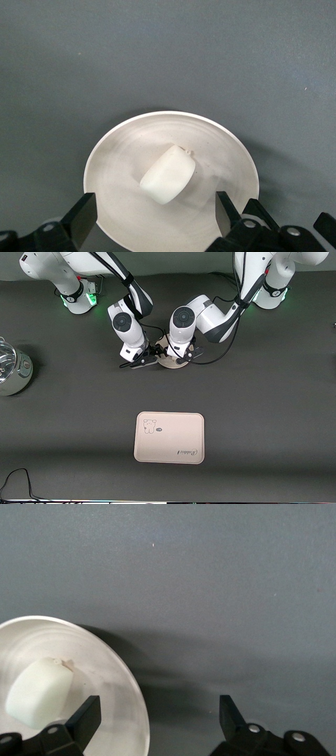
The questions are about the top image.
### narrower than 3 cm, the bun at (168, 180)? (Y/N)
N

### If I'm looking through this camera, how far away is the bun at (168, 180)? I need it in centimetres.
Approximately 22.0 cm.

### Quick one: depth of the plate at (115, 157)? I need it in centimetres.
Somewhere near 23.2 cm.

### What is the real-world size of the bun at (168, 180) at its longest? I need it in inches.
Roughly 2.6 in.

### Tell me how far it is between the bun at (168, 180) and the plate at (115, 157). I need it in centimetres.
Just about 6.5 cm.

